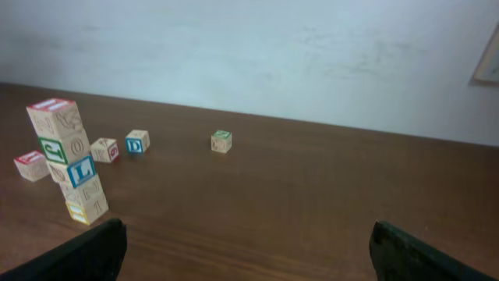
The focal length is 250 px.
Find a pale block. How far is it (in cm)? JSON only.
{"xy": [104, 150], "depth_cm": 41.1}
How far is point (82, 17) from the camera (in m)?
0.61
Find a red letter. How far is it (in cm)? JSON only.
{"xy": [30, 165], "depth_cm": 36.5}
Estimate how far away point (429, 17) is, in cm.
47.5
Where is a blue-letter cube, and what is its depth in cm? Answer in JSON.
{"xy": [137, 140], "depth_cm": 44.5}
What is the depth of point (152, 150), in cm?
47.0
